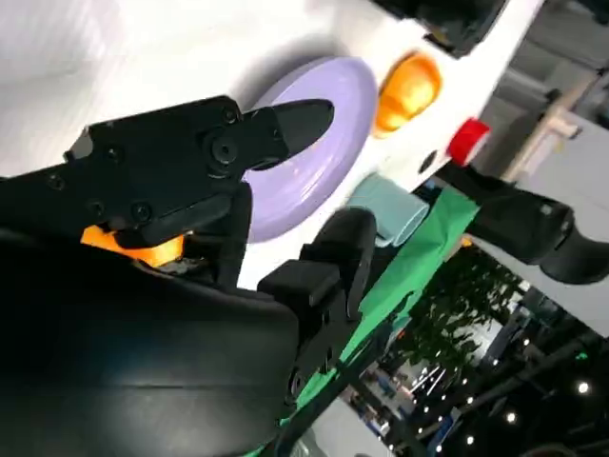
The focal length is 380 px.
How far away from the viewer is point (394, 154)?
595 mm

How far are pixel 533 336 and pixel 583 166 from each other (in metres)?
3.315

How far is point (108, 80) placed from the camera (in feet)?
0.626

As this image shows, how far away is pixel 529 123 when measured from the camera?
2057mm

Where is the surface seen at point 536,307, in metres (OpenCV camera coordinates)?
(2.824, 0.929, 4.511)

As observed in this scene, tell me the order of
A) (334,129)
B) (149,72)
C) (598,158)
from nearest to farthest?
(149,72), (334,129), (598,158)

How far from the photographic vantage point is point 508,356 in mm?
4683

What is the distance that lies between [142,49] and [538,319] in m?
5.362

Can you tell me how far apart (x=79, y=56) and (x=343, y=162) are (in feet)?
0.966

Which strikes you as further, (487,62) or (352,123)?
(487,62)

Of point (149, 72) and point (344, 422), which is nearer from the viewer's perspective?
point (149, 72)

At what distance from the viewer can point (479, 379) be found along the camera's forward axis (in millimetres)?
4807

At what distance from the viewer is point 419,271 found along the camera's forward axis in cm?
110.6

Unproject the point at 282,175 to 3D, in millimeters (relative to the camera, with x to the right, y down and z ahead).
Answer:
(-23, -57, 378)

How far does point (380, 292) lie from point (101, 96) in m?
0.904

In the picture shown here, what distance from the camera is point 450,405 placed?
16.240 ft

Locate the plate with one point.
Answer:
[324, 144]

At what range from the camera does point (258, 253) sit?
1.496 ft
